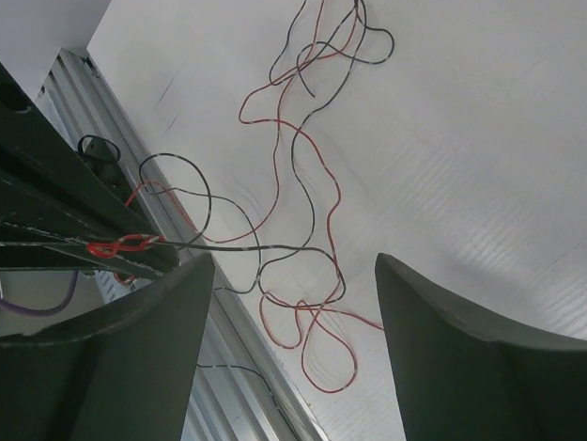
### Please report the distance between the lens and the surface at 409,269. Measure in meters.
0.127

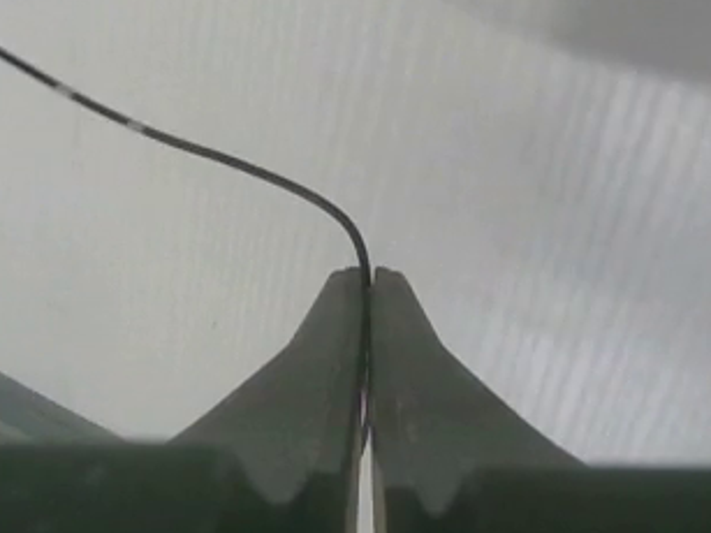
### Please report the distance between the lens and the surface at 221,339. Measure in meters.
0.294

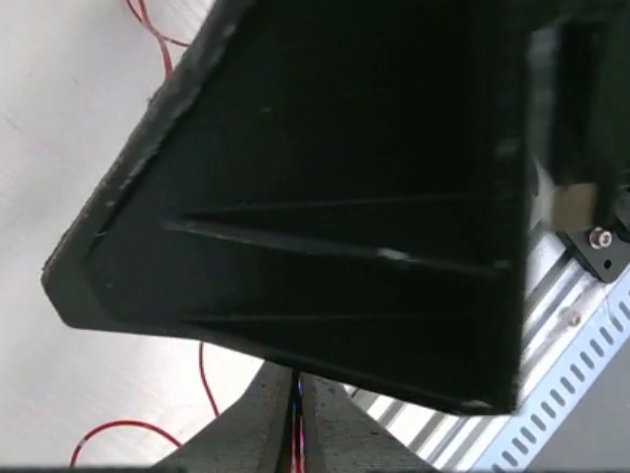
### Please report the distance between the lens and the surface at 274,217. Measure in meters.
0.090

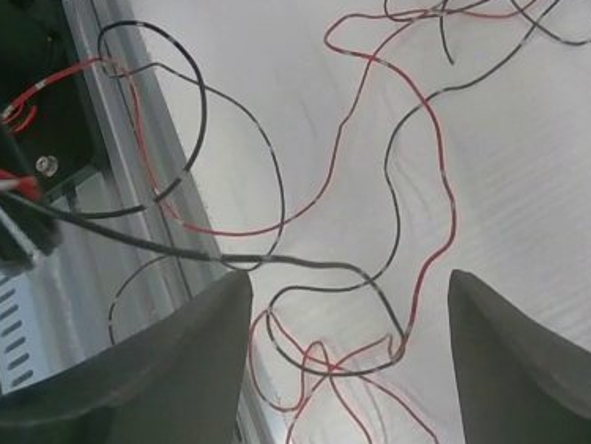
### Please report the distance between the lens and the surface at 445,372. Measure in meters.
0.280

